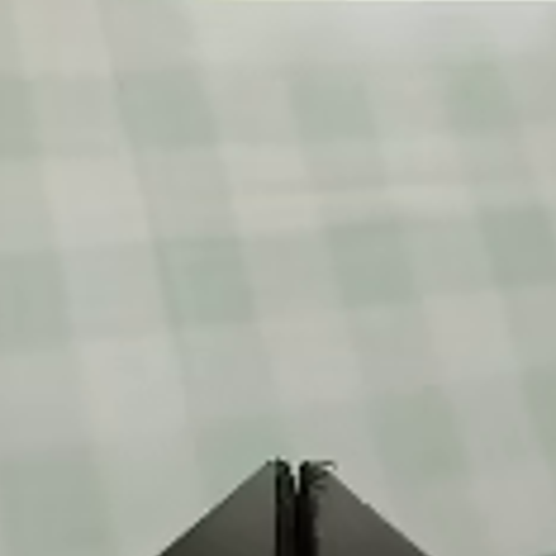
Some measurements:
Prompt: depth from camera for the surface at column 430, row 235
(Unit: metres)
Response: 0.516m

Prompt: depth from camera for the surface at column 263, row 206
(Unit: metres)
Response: 0.494m

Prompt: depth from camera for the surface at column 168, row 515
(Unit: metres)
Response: 0.434m

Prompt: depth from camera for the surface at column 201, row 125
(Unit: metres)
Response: 0.498m

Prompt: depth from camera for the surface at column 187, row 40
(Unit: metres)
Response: 0.510m

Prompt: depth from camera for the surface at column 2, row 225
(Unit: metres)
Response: 0.454m

